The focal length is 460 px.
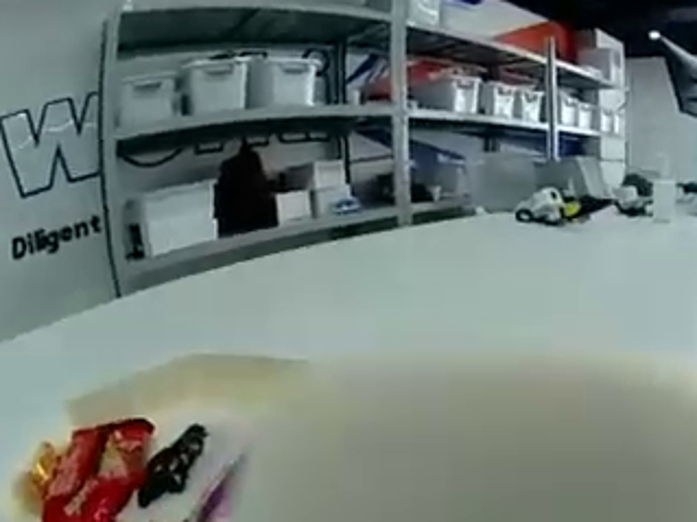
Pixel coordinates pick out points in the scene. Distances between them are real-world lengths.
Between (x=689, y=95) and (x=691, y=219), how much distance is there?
2.421ft

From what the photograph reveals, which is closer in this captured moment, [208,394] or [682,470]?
[682,470]

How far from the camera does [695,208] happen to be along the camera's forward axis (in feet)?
3.859

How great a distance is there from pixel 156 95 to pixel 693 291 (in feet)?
6.497

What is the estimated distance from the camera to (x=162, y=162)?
90.99 inches

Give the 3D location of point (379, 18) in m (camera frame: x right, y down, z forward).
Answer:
(0.068, -1.312, 2.264)

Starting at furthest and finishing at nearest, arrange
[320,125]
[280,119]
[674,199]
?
[320,125] > [280,119] > [674,199]

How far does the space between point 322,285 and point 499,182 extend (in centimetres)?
245.1

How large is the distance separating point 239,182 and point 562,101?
251.5cm

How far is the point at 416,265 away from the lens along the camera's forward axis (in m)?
0.672

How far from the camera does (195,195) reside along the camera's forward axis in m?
2.049

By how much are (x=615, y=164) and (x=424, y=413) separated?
4.648m

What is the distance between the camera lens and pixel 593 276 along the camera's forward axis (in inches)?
20.09

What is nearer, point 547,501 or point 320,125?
point 547,501

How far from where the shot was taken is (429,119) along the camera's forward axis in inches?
105.24

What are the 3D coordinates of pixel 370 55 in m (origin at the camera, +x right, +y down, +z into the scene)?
(0.059, -1.390, 2.930)

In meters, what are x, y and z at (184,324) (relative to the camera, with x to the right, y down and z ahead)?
(-0.202, 0.066, 0.533)

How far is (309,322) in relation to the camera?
459 millimetres

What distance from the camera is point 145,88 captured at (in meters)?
1.730

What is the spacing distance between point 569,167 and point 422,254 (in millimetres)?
2364

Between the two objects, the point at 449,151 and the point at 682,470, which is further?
the point at 449,151

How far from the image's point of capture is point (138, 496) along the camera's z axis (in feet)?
0.553

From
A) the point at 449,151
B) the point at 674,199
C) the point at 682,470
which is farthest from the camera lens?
the point at 449,151
